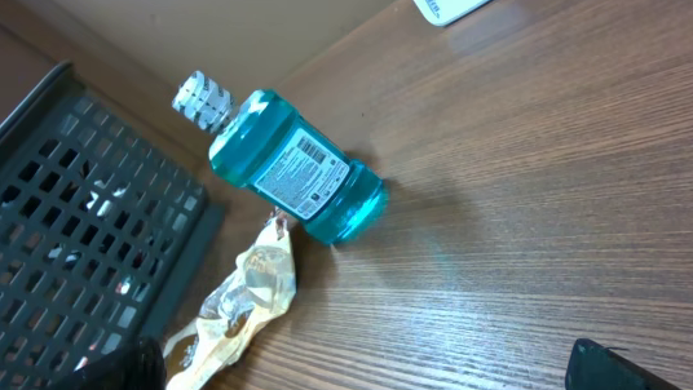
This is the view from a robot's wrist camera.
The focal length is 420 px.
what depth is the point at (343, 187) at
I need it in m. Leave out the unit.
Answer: 0.348
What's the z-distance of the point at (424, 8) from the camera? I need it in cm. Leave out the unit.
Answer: 44.5
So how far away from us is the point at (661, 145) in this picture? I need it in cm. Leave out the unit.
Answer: 20.3
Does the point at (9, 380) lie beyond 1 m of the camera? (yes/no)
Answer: no
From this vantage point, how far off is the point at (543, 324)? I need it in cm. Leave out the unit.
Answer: 19.8
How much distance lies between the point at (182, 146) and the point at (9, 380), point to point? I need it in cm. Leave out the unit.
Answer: 67.0
